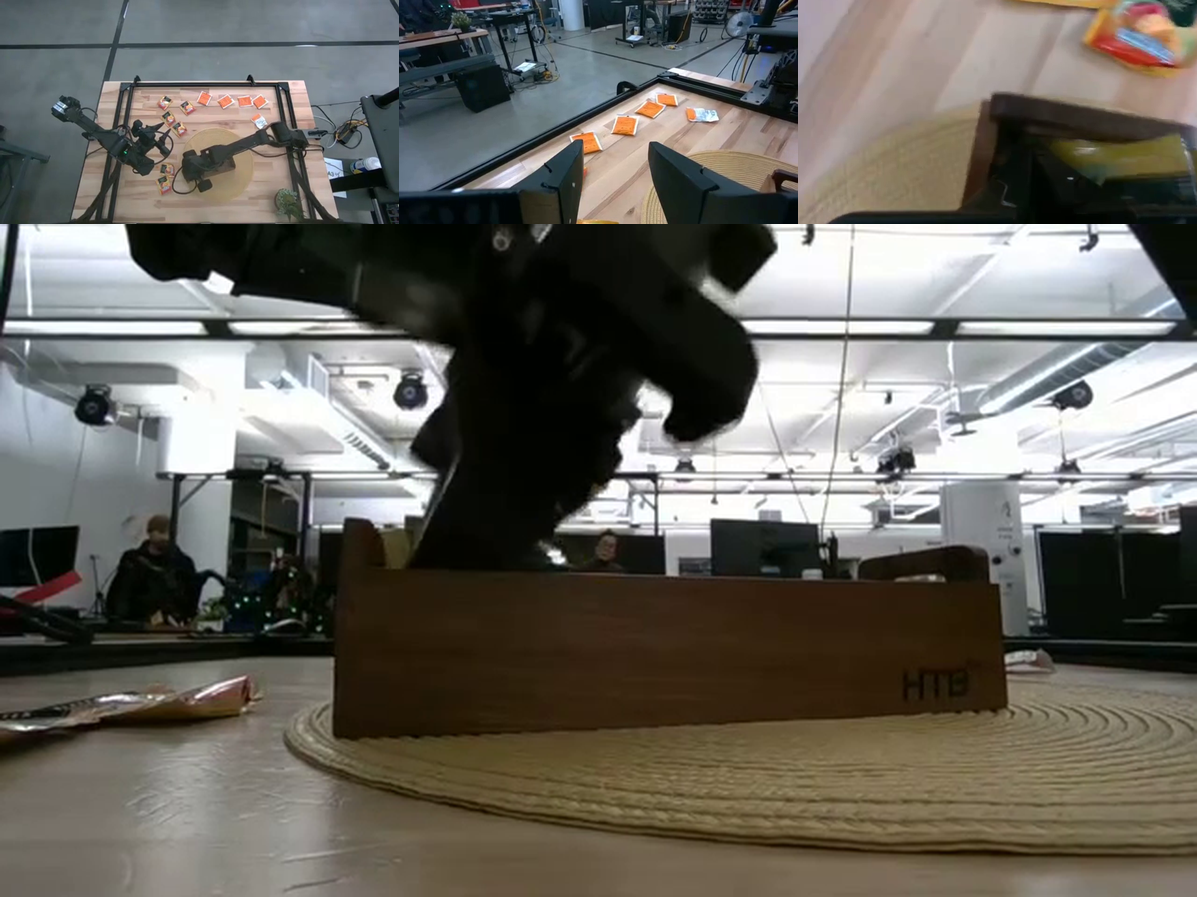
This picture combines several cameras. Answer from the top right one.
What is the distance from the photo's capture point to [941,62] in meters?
0.152

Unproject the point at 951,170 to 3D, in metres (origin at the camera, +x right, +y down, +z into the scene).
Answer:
(-0.025, 0.032, 0.140)

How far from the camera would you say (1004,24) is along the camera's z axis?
6.13 inches

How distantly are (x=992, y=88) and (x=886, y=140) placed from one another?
0.215 feet

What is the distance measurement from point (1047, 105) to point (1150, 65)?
0.077 metres

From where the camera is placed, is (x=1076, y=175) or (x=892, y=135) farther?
(x=892, y=135)

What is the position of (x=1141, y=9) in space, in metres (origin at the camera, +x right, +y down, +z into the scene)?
(0.091, -0.065, 0.156)

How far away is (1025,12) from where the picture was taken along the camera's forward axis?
15.7 centimetres

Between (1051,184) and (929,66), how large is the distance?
0.354ft

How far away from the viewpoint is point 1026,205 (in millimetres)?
62

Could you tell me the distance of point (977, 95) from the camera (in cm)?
14.8

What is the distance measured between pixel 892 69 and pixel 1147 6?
0.530 feet

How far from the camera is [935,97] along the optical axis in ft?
0.485

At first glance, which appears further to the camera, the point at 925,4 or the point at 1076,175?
the point at 925,4

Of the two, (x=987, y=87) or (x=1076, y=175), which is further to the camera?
(x=987, y=87)

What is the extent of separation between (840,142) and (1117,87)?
16.1 centimetres

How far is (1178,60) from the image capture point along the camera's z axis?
14.7cm

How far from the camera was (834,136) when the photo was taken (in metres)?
0.145

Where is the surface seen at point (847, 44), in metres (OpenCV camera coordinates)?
(-0.089, -0.040, 0.155)

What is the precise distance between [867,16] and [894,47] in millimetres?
27

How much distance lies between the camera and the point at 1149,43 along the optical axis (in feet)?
0.489
